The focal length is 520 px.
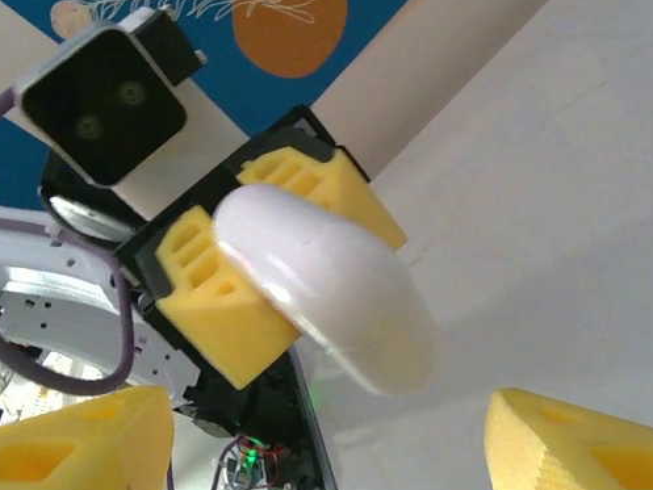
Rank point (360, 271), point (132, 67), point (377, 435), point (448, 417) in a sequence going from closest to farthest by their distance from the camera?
point (360, 271) → point (132, 67) → point (448, 417) → point (377, 435)

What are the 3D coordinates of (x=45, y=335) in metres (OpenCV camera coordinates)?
(-0.254, 0.082, 0.462)

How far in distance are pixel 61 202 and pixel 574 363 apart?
1.265ft

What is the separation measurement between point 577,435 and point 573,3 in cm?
73.2

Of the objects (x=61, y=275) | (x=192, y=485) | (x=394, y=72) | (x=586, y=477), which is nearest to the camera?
(x=586, y=477)

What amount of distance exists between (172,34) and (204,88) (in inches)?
21.89

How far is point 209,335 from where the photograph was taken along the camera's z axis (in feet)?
0.428

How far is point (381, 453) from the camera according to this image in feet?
1.644

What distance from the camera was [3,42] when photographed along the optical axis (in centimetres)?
61.4

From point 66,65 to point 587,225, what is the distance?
452 mm

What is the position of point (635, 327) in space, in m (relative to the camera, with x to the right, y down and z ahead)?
(0.235, 0.063, 0.395)

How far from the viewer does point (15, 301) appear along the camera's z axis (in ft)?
1.443

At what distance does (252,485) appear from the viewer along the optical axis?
0.603 m

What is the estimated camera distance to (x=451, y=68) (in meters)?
0.772

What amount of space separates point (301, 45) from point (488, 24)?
28.3 cm

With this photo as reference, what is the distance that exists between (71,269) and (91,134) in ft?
0.652

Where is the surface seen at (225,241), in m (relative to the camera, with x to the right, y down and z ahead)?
(-0.023, -0.001, 0.117)

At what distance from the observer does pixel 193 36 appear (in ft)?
2.168

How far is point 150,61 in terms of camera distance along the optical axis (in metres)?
0.164

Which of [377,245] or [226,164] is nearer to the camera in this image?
[377,245]

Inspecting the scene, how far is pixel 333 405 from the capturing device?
1.909 feet

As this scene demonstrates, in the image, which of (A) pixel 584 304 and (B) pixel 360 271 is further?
(A) pixel 584 304

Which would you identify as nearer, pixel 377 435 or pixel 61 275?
pixel 61 275
